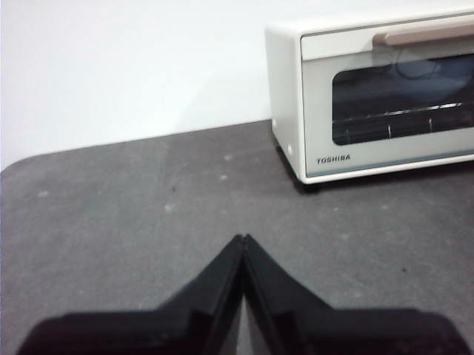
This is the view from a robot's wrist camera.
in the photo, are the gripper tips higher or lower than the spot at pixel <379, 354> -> Higher.
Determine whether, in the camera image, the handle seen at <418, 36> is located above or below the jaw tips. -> Above.
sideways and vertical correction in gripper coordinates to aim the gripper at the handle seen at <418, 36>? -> Right by 16.6 centimetres, up by 8.5 centimetres.
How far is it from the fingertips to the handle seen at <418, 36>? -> 30.5 centimetres.
